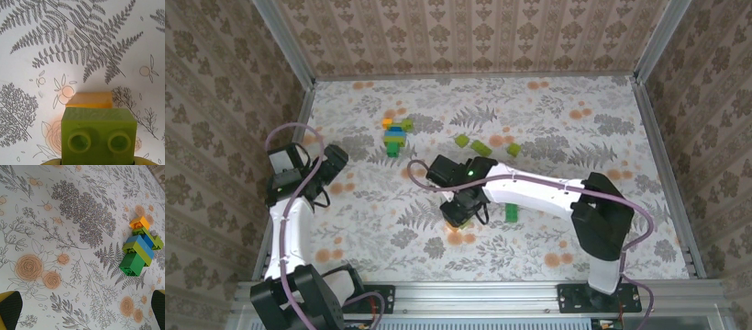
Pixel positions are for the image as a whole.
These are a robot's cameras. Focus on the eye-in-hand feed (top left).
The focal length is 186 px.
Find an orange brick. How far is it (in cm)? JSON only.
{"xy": [88, 99], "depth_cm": 13.7}
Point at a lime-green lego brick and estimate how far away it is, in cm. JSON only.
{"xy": [98, 150], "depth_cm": 8.0}
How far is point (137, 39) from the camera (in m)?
0.147
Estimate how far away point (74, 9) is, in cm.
14.6
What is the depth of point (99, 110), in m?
0.092
